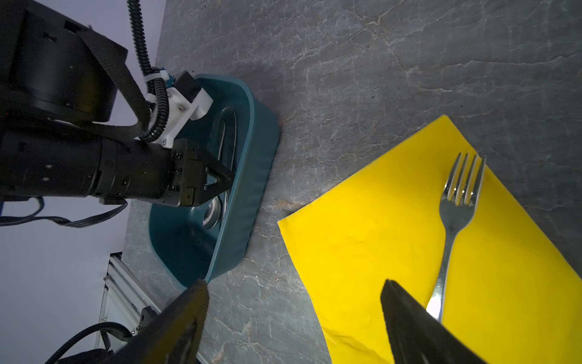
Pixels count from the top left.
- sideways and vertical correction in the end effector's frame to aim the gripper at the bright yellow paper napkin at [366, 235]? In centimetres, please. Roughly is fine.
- 7 centimetres to the right and 5 centimetres down.
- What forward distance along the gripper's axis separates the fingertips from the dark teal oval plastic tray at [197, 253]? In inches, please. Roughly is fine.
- 7 inches.
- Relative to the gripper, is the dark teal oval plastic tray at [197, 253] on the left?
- Yep.
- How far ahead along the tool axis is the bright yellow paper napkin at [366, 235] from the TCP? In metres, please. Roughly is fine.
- 0.09 metres.
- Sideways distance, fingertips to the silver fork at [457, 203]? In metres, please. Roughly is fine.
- 0.14 metres to the right.
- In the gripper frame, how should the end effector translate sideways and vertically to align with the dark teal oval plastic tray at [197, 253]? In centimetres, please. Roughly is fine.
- 15 centimetres to the left and 15 centimetres down.
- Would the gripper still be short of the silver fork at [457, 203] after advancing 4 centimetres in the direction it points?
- Yep.
